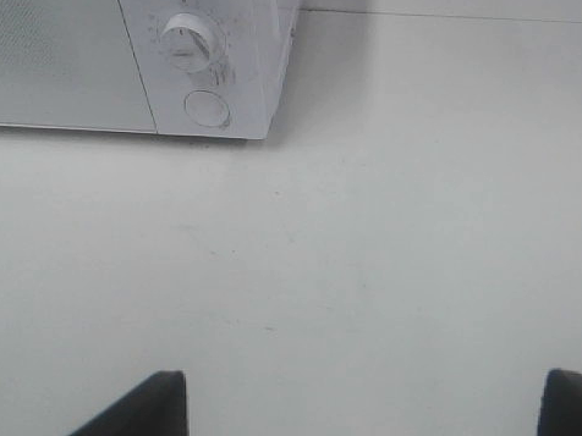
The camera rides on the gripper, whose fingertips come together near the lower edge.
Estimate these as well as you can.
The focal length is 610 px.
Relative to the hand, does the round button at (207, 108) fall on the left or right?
Left.
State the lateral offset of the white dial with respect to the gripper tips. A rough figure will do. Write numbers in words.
Eleven centimetres to the left.
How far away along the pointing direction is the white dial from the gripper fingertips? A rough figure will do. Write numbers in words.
Thirty-six centimetres.
